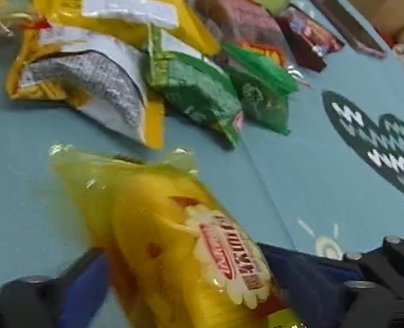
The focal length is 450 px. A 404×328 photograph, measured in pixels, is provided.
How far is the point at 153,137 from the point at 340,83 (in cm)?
25.7

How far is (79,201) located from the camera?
17.2 centimetres

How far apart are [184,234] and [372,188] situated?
21.5 cm

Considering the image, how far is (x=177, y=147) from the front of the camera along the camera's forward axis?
0.23m

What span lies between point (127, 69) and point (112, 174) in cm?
6.7

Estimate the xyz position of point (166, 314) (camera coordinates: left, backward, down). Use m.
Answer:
(0.011, -0.128, 0.045)

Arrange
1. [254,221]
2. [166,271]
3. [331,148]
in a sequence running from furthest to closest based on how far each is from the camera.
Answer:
[331,148] → [254,221] → [166,271]

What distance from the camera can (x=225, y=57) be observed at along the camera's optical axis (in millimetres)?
263

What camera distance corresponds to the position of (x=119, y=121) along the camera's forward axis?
203mm

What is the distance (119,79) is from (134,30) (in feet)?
0.23

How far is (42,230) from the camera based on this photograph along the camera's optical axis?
0.532 ft

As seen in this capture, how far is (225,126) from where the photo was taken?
0.24 m

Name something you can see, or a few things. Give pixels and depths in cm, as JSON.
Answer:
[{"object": "yellow snack packet", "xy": [193, 261], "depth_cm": 12.9}]

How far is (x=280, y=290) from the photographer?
0.13 meters

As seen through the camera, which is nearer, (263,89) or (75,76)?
(75,76)

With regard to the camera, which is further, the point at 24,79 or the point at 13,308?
the point at 24,79

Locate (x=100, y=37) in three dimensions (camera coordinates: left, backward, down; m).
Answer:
(0.048, -0.204, -0.060)

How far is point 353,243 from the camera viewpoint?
0.832ft
